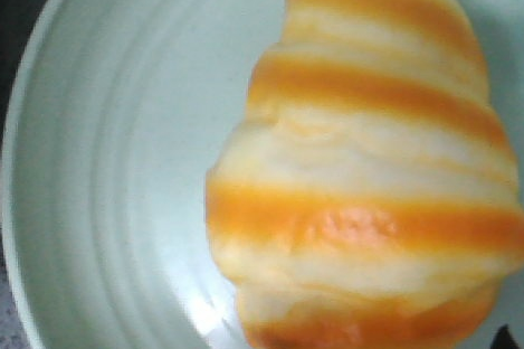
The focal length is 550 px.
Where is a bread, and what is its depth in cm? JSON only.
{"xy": [369, 226], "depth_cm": 11.5}
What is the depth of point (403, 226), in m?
0.114
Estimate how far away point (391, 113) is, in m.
0.118
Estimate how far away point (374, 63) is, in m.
0.121
